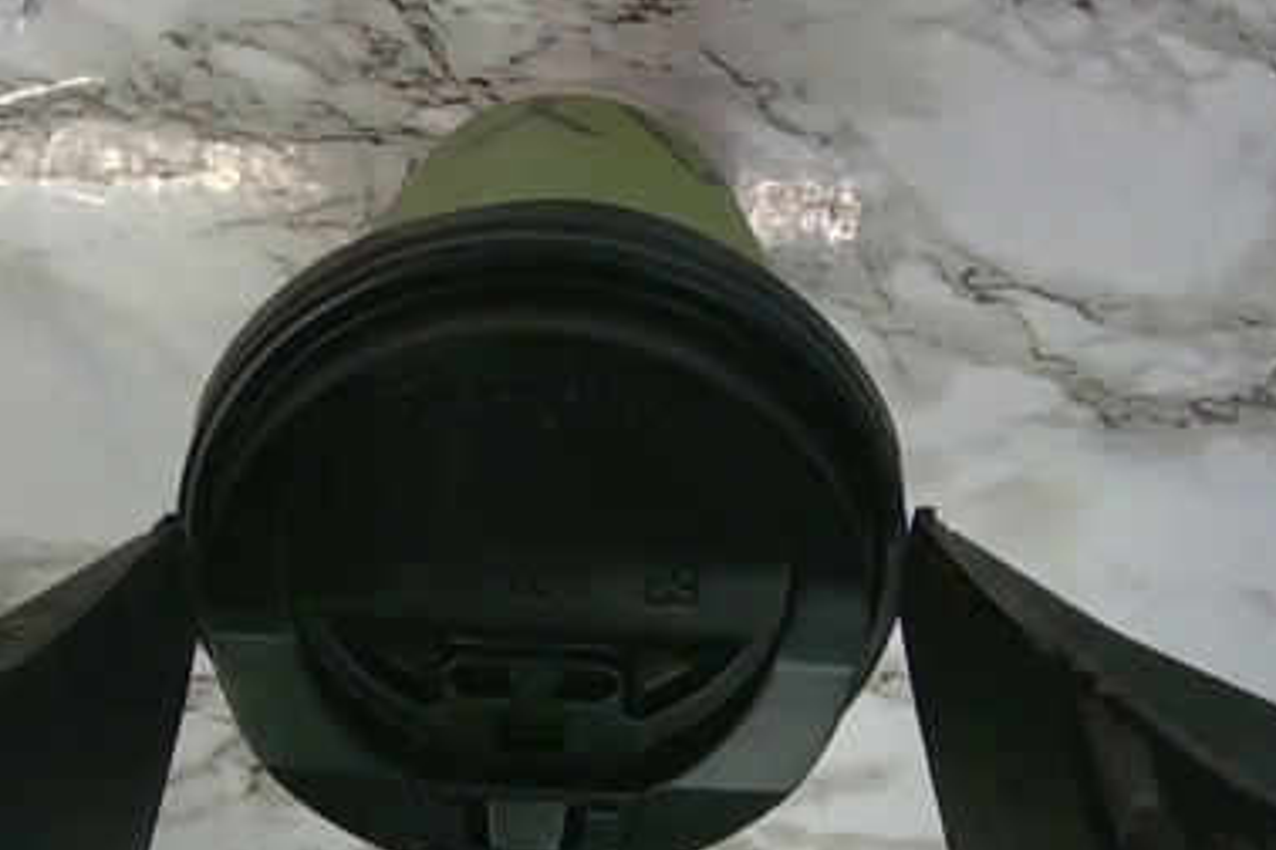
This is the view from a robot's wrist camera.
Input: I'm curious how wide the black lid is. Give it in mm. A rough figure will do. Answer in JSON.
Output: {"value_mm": 86}
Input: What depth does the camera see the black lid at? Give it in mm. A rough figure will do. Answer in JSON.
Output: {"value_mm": 151}
